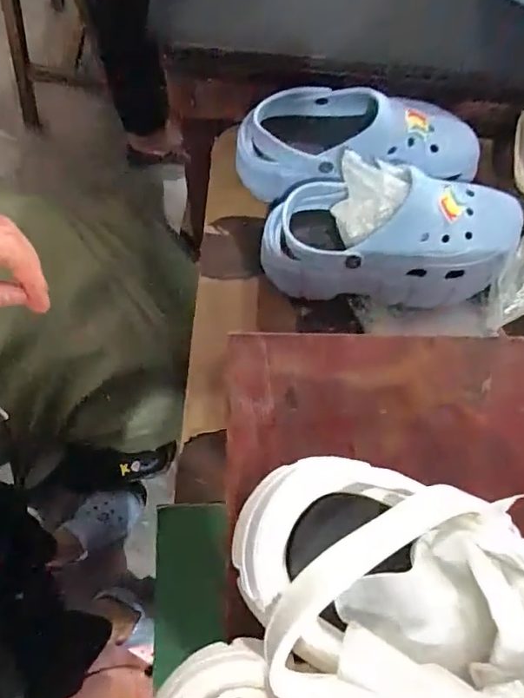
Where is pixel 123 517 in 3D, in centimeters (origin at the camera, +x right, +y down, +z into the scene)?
(-30.0, 36.7, 114.0)

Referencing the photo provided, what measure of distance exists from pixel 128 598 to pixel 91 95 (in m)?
1.200

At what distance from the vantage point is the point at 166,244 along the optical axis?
1.027 meters

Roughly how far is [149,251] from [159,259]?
0.026m

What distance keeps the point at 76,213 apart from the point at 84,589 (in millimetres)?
777

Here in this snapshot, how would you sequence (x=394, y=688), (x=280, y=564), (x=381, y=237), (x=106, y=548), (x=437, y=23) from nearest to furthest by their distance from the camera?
(x=394, y=688)
(x=280, y=564)
(x=381, y=237)
(x=437, y=23)
(x=106, y=548)

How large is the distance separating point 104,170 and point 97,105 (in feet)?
0.518

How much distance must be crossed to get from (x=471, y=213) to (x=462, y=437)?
1.035 feet

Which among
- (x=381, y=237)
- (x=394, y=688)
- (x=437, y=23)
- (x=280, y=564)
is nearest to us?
(x=394, y=688)

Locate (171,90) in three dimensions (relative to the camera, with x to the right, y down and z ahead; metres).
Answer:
(-0.114, -0.318, 0.695)

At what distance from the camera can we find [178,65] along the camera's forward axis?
64.2 cm

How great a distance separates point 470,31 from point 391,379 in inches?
22.93

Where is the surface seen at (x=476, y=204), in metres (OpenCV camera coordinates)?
(0.211, -0.142, 0.574)

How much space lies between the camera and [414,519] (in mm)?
232

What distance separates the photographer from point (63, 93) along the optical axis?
137.7 cm

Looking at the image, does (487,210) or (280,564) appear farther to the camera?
(487,210)

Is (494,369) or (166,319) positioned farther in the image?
(166,319)

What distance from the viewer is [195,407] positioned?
1.944ft

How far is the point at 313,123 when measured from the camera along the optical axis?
64.7 cm

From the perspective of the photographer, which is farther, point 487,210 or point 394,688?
point 487,210

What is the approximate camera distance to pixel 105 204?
3.590 ft

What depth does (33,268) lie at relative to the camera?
31.5 centimetres

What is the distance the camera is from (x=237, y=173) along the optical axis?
0.650 metres
